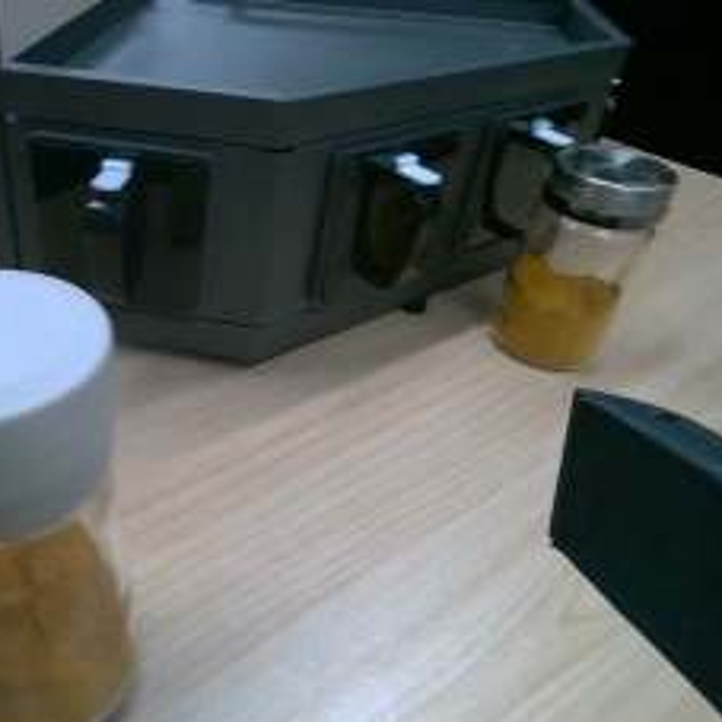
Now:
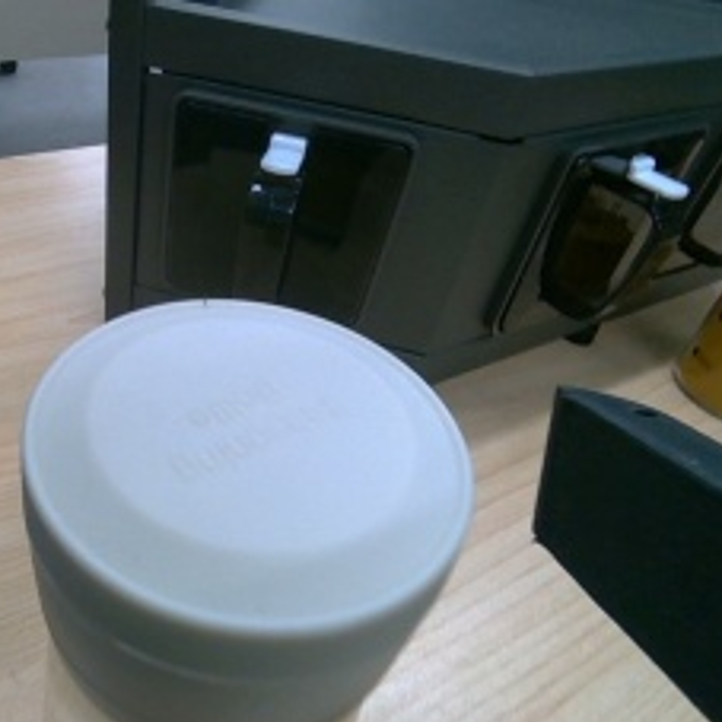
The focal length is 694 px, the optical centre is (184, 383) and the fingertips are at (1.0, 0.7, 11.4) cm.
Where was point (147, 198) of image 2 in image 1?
[20, 220]
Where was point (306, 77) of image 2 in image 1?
[121, 114]
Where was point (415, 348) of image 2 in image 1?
[249, 322]
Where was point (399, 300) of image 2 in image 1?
[228, 285]
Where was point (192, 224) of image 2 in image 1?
[56, 238]
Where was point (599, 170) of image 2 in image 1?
[376, 166]
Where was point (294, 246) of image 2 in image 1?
[143, 249]
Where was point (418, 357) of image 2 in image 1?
[250, 330]
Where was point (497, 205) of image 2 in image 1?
[287, 201]
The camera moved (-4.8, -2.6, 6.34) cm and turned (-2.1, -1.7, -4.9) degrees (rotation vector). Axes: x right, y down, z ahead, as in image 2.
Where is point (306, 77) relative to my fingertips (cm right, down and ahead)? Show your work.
Match in image 1: (121, 114)
Lens distortion: small
Without the rotation = (121, 114) rotated by (2.1, 1.7, 4.9) degrees = (165, 81)
Shift in x = 165 - 306 = -141 px
Pixels from centre = 165 - 184 = -19 px
Depth = (focal length * move right - pixels from centre * move ahead) / shift = (694 * (-4.8) - (-19) * 6.34) / (-141) = (-3331.2 - (-120.46)) / (-141) = -3210.74 / (-141) = 22.8 cm
Right of the camera = (x - centre x) * depth / focal length = (306 - 184) * 22.8 / 694 = 4.0 cm
Down from the camera = (y - centre y) * depth / focal length = (77 - 383) * 22.8 / 694 = -10.1 cm
Offset = (right, down, depth) - fingertips = (4.0, -10.1, 22.8) - (1.0, 0.7, 11.4) = (3.0, -10.8, 11.4) cm
Would the fingertips close on that exact spot? no
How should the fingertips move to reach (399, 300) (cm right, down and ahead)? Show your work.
Match in image 1: (228, 285)
Lens distortion: small
Without the rotation = (228, 285) rotated by (2.1, 1.7, 4.9) degrees = (258, 264)
Shift in x = 258 - 399 = -141 px
Pixels from centre = 258 - 184 = 74 px
Depth = (focal length * move right - pixels from centre * move ahead) / shift = (694 * (-4.8) - 74 * 6.34) / (-141) = (-3331.2 - 469.16) / (-141) = -3800.36 / (-141) = 27.0 cm
Right of the camera = (x - centre x) * depth / focal length = (399 - 184) * 27.0 / 694 = 8.4 cm
Down from the camera = (y - centre y) * depth / focal length = (300 - 383) * 27.0 / 694 = -3.2 cm
Offset = (right, down, depth) - fingertips = (8.4, -3.2, 27.0) - (1.0, 0.7, 11.4) = (7.4, -3.9, 15.6) cm
Would the fingertips close on that exact spot? no
